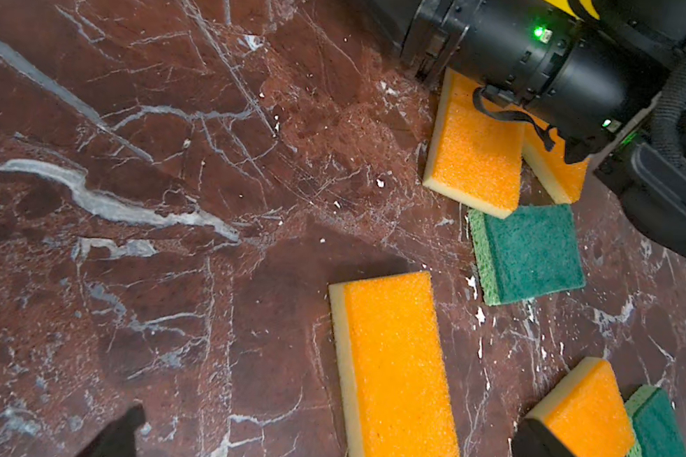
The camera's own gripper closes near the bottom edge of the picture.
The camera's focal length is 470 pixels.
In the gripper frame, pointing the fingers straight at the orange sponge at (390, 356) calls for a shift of 4.1 centimeters to the right and 12.6 centimeters down.
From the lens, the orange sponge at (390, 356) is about 27.9 centimeters away.
